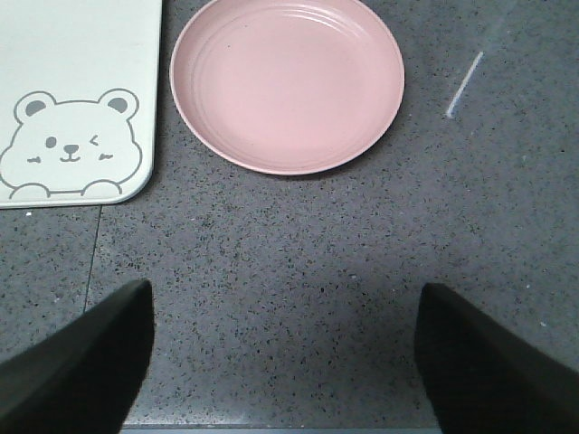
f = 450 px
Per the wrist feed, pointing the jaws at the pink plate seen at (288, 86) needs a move up.
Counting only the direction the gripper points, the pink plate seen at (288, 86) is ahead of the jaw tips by 310 mm.
